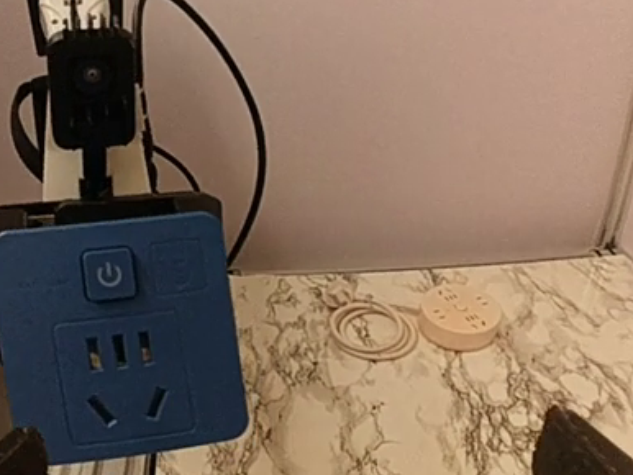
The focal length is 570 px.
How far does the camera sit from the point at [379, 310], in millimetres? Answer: 708mm.
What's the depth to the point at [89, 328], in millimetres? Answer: 126mm.
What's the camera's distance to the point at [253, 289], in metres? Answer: 0.746m.
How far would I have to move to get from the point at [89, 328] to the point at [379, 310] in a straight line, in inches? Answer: 23.7in.
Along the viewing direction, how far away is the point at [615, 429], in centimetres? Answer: 53.3cm.
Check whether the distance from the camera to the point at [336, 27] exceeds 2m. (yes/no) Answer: No.
